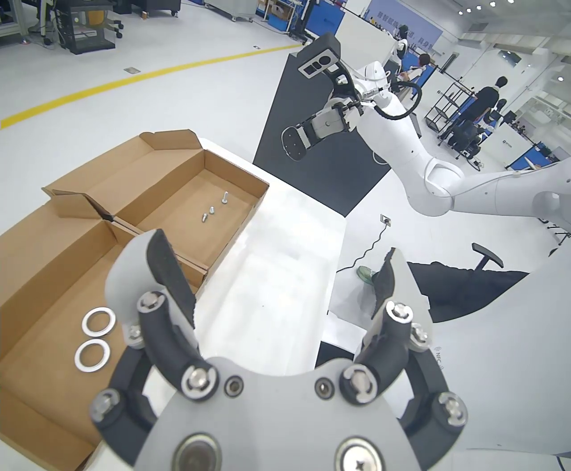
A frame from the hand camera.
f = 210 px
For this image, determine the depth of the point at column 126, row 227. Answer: I'd estimate 39.8 centimeters.
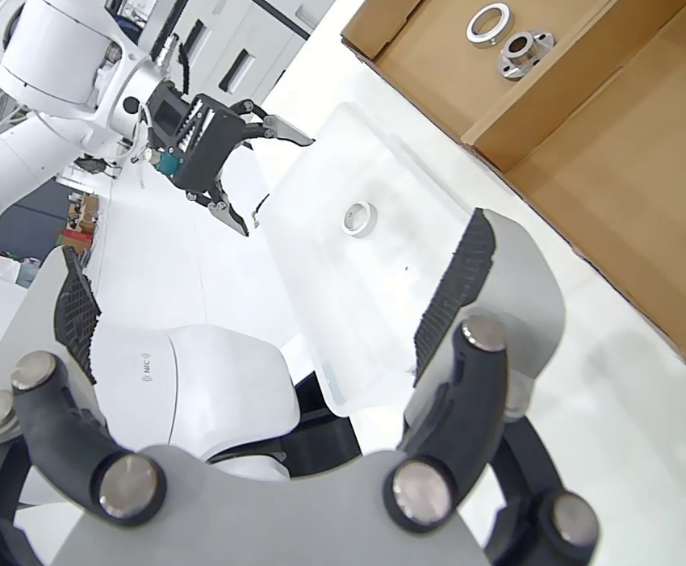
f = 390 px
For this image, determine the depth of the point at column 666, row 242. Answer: I'd estimate 30.3 centimeters.
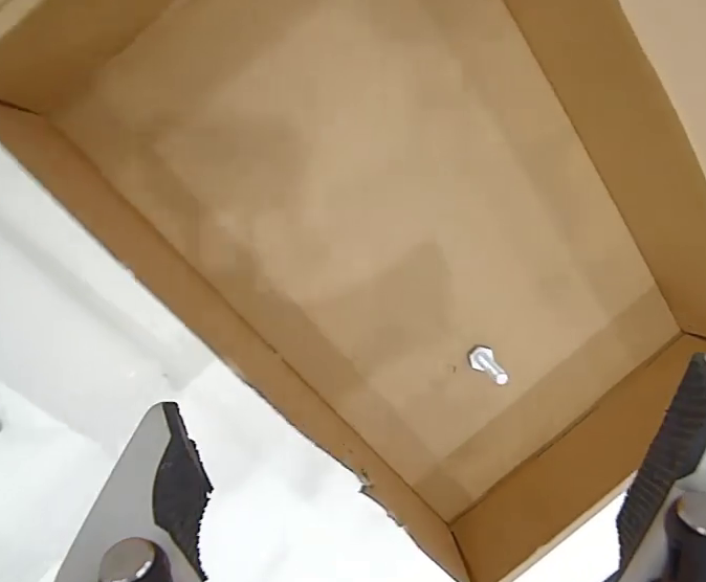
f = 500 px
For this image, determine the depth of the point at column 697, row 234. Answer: I'd estimate 23.8 centimeters.
